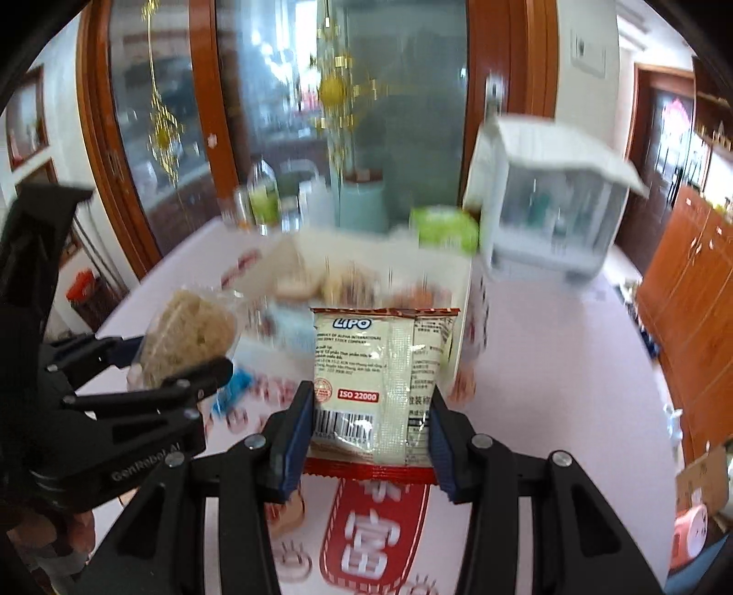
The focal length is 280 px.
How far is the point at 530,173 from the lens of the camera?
357 mm

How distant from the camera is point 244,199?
625 millimetres

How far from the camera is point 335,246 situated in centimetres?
47.6

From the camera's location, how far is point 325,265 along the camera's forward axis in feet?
1.676

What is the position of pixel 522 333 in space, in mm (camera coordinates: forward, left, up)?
(399, -248, -30)

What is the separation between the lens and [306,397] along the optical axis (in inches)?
3.98

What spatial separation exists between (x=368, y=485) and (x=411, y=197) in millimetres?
623

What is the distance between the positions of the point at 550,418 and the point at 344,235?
1.384 feet

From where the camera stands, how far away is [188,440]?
0.084m

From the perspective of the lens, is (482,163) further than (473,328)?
Yes

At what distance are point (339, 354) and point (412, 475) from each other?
0.190ft

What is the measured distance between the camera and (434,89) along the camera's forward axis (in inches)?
17.39

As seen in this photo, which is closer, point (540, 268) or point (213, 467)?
point (213, 467)

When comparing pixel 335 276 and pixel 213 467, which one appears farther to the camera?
pixel 335 276

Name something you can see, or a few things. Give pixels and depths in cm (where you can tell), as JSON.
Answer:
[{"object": "cream packet", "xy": [385, 371], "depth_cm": 11.0}, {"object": "small blue wrapper", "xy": [232, 389]}, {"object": "rice snack bag", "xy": [188, 334], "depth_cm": 14.0}, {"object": "bin", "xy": [463, 298], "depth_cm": 35.6}, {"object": "tablecloth", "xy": [573, 357], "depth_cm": 35.7}]

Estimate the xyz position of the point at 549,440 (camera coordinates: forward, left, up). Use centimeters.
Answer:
(27.2, -22.9, -15.7)

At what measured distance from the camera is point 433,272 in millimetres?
441

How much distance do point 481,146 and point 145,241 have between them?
4.574ft
